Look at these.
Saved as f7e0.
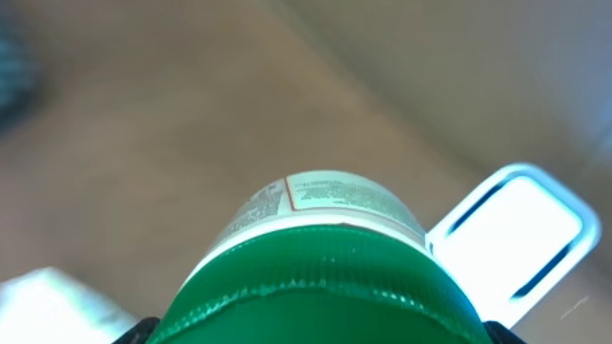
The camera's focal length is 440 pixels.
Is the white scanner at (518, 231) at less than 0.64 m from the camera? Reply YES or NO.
YES.
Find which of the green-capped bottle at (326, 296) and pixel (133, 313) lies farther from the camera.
Pixel (133, 313).
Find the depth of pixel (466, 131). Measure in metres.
Approximately 0.412 m.
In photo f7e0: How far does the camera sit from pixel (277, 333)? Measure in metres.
Approximately 0.068 m.
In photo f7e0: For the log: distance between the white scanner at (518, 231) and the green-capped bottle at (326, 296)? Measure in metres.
Approximately 0.293 m.
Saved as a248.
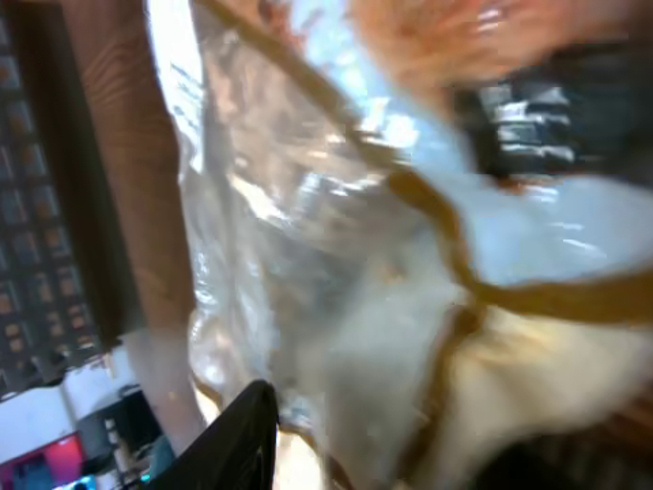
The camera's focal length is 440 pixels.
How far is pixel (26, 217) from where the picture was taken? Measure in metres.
Approximately 0.397 m.
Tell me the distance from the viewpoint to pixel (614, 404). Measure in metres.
Approximately 0.061 m.
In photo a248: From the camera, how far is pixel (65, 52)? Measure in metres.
Approximately 0.400 m.
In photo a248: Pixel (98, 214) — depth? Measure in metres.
Approximately 0.433 m.
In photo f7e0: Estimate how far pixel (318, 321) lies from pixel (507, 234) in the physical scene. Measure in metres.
Approximately 0.291 m.
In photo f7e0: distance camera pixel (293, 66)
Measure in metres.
Approximately 0.557 m.
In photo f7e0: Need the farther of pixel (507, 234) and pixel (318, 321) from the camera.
Pixel (507, 234).
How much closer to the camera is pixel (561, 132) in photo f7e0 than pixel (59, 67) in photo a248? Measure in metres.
0.091 m.
